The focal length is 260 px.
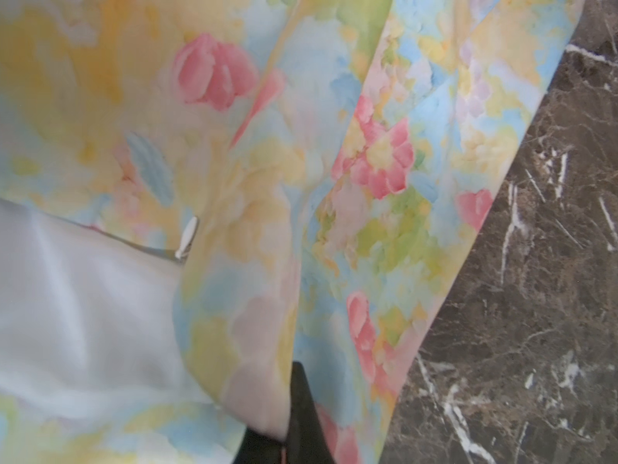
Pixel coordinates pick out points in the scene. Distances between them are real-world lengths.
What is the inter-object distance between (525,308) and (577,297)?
62 mm

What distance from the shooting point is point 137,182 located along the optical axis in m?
0.10

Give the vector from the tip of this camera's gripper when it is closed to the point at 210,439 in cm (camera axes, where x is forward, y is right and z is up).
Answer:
(0.8, -3.1, -2.9)

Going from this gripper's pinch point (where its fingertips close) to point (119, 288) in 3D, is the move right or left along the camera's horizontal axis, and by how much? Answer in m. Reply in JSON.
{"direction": "left", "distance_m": 0.061}

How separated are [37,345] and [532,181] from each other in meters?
0.30

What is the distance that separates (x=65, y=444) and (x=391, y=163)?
6.79 inches

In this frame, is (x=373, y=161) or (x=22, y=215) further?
(x=373, y=161)

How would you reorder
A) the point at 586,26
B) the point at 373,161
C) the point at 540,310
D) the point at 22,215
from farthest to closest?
the point at 586,26
the point at 540,310
the point at 373,161
the point at 22,215

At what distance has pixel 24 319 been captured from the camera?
7.5 centimetres

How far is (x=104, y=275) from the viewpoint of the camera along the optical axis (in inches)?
3.44

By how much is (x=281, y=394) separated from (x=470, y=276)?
0.16 m

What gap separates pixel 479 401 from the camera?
180 mm

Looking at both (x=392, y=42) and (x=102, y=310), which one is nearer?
(x=102, y=310)

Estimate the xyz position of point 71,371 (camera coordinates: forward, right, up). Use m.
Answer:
(0.079, -0.079, -0.043)

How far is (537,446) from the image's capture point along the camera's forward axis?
20.0 cm

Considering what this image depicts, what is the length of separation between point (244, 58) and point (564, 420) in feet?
1.03

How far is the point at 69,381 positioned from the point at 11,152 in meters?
0.07

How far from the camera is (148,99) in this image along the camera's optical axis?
9.7cm

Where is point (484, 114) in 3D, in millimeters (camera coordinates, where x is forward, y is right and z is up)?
(181, 113, 71)

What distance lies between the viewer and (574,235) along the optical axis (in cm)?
23.4

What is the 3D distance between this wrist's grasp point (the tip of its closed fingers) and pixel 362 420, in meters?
0.04

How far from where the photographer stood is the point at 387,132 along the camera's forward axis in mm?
141

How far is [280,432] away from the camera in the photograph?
0.07 metres

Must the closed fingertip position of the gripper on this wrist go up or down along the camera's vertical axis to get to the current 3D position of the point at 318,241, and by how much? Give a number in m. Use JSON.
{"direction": "up", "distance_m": 0.046}

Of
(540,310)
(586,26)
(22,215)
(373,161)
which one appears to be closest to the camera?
(22,215)

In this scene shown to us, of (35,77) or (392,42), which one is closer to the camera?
(35,77)

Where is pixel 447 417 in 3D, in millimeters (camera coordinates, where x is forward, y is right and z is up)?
(169, 83, -106)
